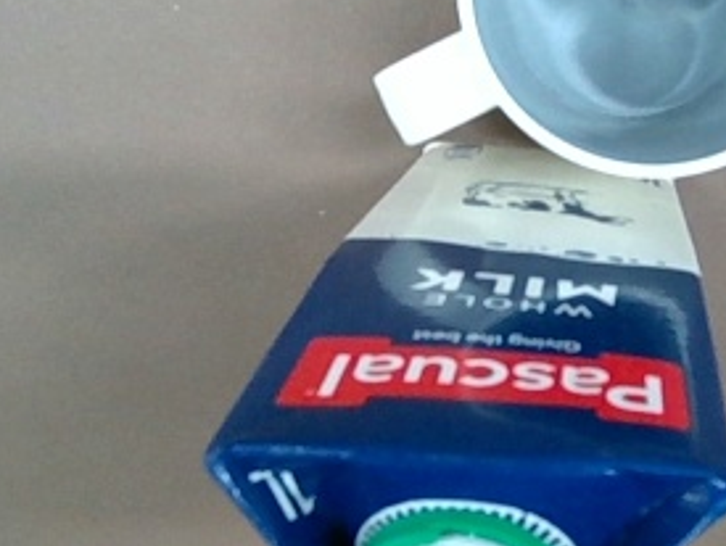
please estimate depth for the spot at pixel (88, 265)
Round it. Tell me briefly.
It's about 34 cm away.
which is nearer, the spot at pixel (91, 494) or the spot at pixel (281, 346)
Tell me briefly.
The spot at pixel (281, 346), it seems.
Does the spot at pixel (289, 373) lie farther from the camera than the spot at pixel (579, 175)? (Y/N)
N.
The spot at pixel (281, 346) from the spot at pixel (566, 312), distance? Round it. Tell me briefly.
It comes to 4 cm.
What's the distance to the spot at pixel (566, 312) from the camera position? Round it. Tell me briefly.
Depth: 15 cm.
Tell me the distance from the viewpoint to the spot at pixel (444, 323). Round it. Tell me briefly.
The depth is 15 cm.
Report the point-to-point distance between the spot at pixel (444, 323) and the spot at pixel (579, 175). Round it. Tell me briefly.
About 9 cm.
How far is the spot at pixel (88, 265) located from the spot at pixel (91, 494)? Round it. Tell me briefly.
Roughly 8 cm.
